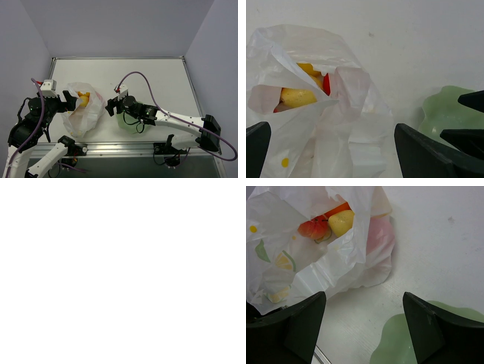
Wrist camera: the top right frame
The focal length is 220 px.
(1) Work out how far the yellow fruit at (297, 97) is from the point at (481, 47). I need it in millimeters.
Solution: ~573 millimetres
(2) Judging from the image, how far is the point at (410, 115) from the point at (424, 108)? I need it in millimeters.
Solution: Looks like 58 millimetres.
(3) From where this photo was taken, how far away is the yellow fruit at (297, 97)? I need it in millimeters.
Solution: 401 millimetres or so.
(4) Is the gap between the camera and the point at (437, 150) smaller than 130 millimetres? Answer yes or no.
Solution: yes
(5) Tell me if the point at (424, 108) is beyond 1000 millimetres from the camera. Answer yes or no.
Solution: no
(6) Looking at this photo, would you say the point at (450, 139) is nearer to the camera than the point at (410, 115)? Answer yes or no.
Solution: yes
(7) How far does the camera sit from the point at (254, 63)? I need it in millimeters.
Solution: The depth is 274 millimetres.
